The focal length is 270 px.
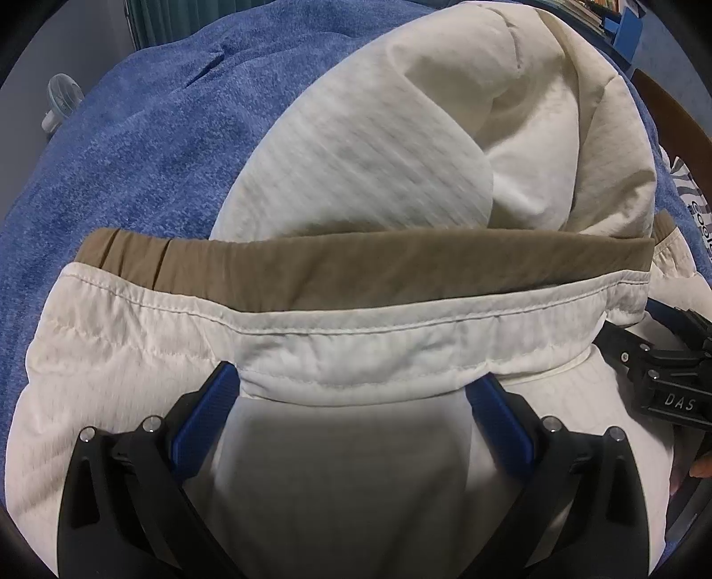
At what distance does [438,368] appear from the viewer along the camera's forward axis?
0.101 m

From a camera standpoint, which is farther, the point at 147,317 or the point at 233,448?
the point at 147,317

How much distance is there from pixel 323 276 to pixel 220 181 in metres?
0.128

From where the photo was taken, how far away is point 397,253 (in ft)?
0.314

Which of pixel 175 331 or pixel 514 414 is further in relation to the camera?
pixel 175 331

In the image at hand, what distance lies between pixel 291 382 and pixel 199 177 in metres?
0.159

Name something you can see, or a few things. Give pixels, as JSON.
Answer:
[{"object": "tan band", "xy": [356, 262]}, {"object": "cream quilted jacket", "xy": [337, 178]}, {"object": "blue fleece blanket", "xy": [134, 156]}]

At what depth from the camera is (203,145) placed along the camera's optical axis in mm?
174

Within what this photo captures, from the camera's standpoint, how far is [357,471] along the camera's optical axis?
86 millimetres

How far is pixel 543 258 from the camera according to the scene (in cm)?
9.1

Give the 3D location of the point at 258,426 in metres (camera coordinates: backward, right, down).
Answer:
(-0.099, -0.040, 0.057)

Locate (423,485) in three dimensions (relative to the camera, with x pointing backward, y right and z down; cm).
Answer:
(-8.0, 2.5, 7.1)

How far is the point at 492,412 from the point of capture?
0.267ft

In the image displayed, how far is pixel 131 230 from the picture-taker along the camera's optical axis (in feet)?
0.453

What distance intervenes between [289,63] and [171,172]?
198 mm

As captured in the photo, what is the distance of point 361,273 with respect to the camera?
98 mm

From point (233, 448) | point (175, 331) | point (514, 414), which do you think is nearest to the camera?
point (514, 414)

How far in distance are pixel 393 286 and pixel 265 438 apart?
0.079 meters
